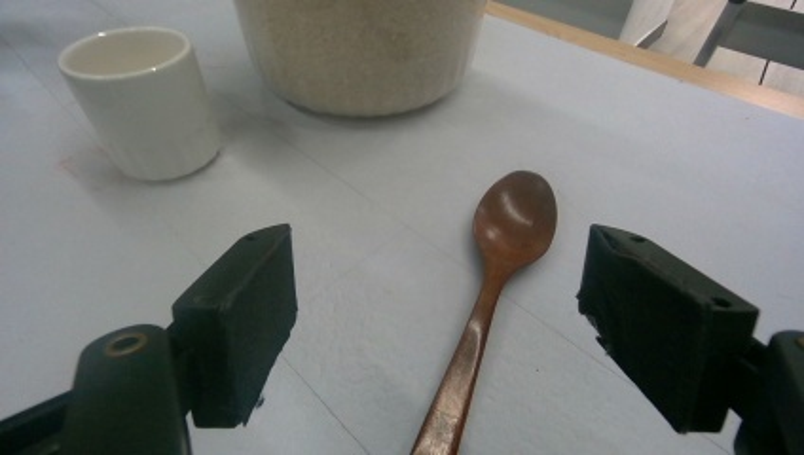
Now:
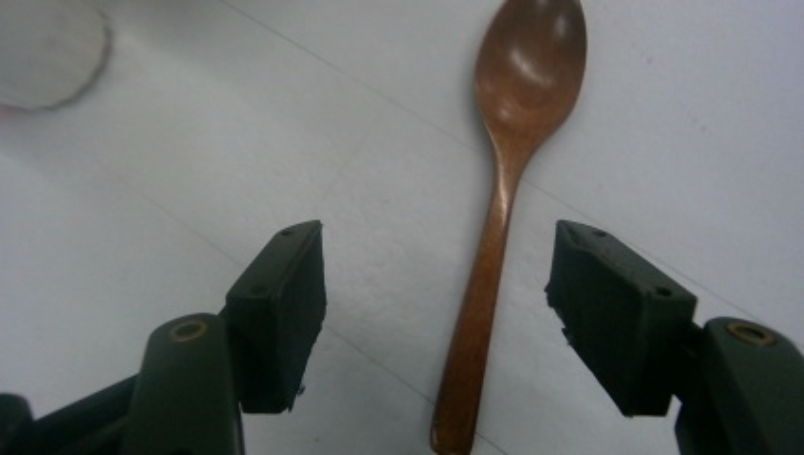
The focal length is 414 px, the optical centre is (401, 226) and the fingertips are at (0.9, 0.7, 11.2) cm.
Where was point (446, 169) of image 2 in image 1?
[443, 277]
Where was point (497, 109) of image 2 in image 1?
[488, 231]
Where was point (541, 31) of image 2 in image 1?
[526, 190]
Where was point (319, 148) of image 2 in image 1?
[344, 246]
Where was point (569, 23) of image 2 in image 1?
[546, 189]
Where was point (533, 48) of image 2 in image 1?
[519, 200]
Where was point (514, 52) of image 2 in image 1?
[505, 198]
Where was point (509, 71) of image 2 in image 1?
[499, 209]
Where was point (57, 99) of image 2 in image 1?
[162, 176]
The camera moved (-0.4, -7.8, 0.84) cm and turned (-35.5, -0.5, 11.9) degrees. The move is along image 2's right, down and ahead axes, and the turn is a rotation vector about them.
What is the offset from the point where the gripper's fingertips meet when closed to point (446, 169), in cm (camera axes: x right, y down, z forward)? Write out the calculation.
Match in image 1: (443, 277)
Lens distortion: small
Corrected for the turn = (443, 277) rotated by (35.5, 0.5, -11.9) degrees = (434, -9)
Parallax in y = -9 - 169 = -178 px
Pixels from centre = -9 - 226 = -235 px
Depth = (focal length · move down - pixels from centre · move ahead) / parallax = (414 · (-7.8) - (-235) · 0.84) / (-178) = (-3229.2 - (-197.4)) / (-178) = -3031.8 / (-178) = 17.0 cm
Right of the camera = (x - centre x) · depth / focal length = (446 - 401) · 17.0 / 414 = 1.8 cm
Down from the camera = (y - centre y) · depth / focal length = (169 - 226) · 17.0 / 414 = -2.3 cm
From the fingertips = (right, down, depth) - fingertips = (1.8, -2.3, 17.0) - (0.9, 0.7, 11.2) = (0.9, -3.0, 5.8) cm
Would the fingertips close on that exact spot? no
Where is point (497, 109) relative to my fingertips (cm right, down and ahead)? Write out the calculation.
Match in image 1: (488, 231)
Lens distortion: small
Corrected for the turn = (488, 231) rotated by (35.5, 0.5, -11.9) degrees = (480, -86)
Parallax in y = -86 - 109 = -195 px
Pixels from centre = -86 - 226 = -312 px
Depth = (focal length · move down - pixels from centre · move ahead) / parallax = (414 · (-7.8) - (-312) · 0.84) / (-195) = (-3229.2 - (-262.08)) / (-195) = -2967.12 / (-195) = 15.2 cm
Right of the camera = (x - centre x) · depth / focal length = (497 - 401) · 15.2 / 414 = 3.5 cm
Down from the camera = (y - centre y) · depth / focal length = (109 - 226) · 15.2 / 414 = -4.3 cm
From the fingertips = (right, down, depth) - fingertips = (3.5, -4.3, 15.2) - (0.9, 0.7, 11.2) = (2.6, -5.0, 4.0) cm
Would the fingertips close on that exact spot? no
